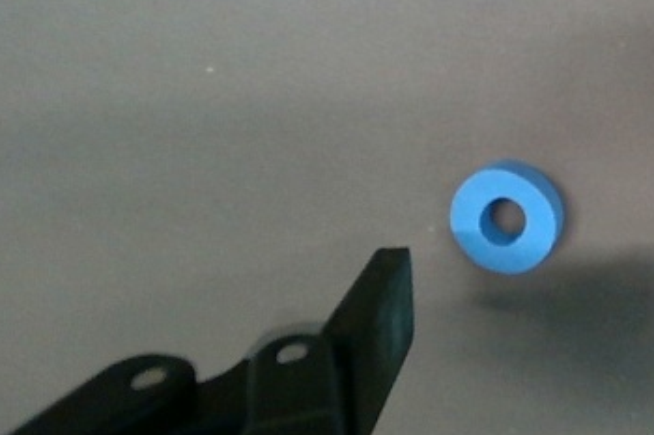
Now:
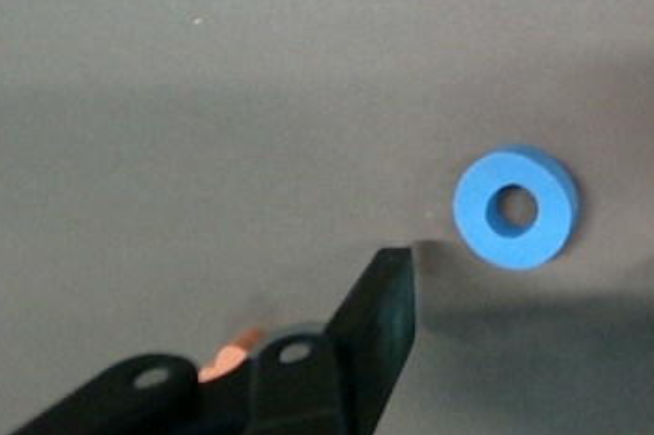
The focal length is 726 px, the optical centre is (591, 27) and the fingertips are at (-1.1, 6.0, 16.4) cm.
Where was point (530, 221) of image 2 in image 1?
[519, 229]
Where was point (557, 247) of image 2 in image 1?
[546, 251]
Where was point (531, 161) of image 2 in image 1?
[518, 176]
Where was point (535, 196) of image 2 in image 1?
[523, 208]
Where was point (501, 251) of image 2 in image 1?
[495, 257]
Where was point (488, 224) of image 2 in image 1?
[482, 234]
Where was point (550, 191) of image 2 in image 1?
[536, 203]
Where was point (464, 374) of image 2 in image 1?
[466, 368]
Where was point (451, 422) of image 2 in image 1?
[458, 414]
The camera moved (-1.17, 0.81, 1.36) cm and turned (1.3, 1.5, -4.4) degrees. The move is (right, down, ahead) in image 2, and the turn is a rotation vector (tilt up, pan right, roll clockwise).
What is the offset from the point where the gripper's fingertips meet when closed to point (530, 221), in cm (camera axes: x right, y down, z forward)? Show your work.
In image 1: (519, 229)
Lens distortion: small
Corrected for the turn = (519, 229) rotated by (-1.3, -1.5, 4.4) degrees = (483, 241)
Shift in x = 483 - 530 = -47 px
Pixels from centre = 483 - 591 = -108 px
Depth = (focal length * move right - pixels from centre * move ahead) / shift = (726 * (-1.17) - (-108) * 1.36) / (-47) = (-849.42 - (-146.88)) / (-47) = -702.54 / (-47) = 14.9 cm
Right of the camera = (x - centre x) * depth / focal length = (530 - 591) * 14.9 / 726 = -1.3 cm
Down from the camera = (y - centre y) * depth / focal length = (221 - 27) * 14.9 / 726 = 4.0 cm
Offset = (right, down, depth) - fingertips = (-1.3, 4.0, 14.9) - (-1.1, 6.0, 16.4) = (-0.2, -2.0, -1.5) cm
If I closed now, would that point be between the fingertips? no
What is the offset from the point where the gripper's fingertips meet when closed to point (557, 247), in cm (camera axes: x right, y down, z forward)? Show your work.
In image 1: (546, 251)
Lens distortion: small
Corrected for the turn = (546, 251) rotated by (-1.3, -1.5, 4.4) degrees = (509, 265)
Shift in x = 509 - 557 = -48 px
Pixels from centre = 509 - 591 = -82 px
Depth = (focal length * move right - pixels from centre * move ahead) / shift = (726 * (-1.17) - (-82) * 1.36) / (-48) = (-849.42 - (-111.52)) / (-48) = -737.9 / (-48) = 15.4 cm
Right of the camera = (x - centre x) * depth / focal length = (557 - 591) * 15.4 / 726 = -0.7 cm
Down from the camera = (y - centre y) * depth / focal length = (247 - 27) * 15.4 / 726 = 4.7 cm
Offset = (right, down, depth) - fingertips = (-0.7, 4.7, 15.4) - (-1.1, 6.0, 16.4) = (0.4, -1.3, -1.0) cm
If I closed now, would that point be between the fingertips? maybe
